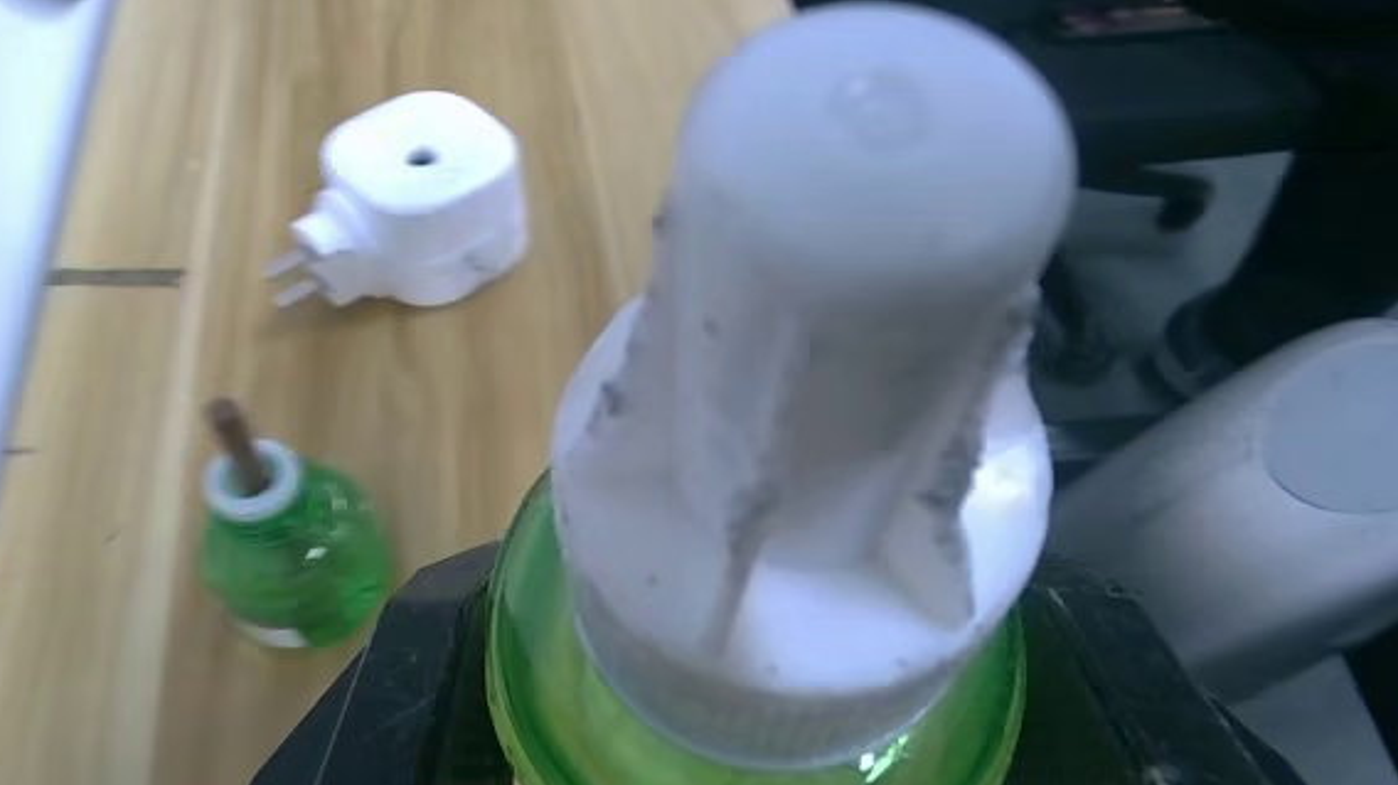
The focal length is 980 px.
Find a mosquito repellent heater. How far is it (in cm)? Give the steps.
Position in the image: (412, 200)
Edges: (316, 199), (525, 199)
Apparent size = 525 - 316 = 209 px
Physical size ≈ 6.6 cm
Depth = focal length · physical size / apparent size = 980 · 6.6 / 209 = 30.9 cm
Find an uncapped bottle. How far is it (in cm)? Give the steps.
Position in the image: (289, 549)
Edges: (227, 610), (322, 463)
Apparent size = √((322 - 227)² + (610 - 463)²) = 175 px
Physical size ≈ 4.4 cm
Depth = focal length · physical size / apparent size = 980 · 4.4 / 175 = 24.6 cm
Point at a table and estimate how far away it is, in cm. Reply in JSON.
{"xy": [606, 47], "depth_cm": 42.0}
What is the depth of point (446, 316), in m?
0.326
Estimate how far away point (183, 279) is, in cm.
33.9
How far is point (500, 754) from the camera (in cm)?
7.5
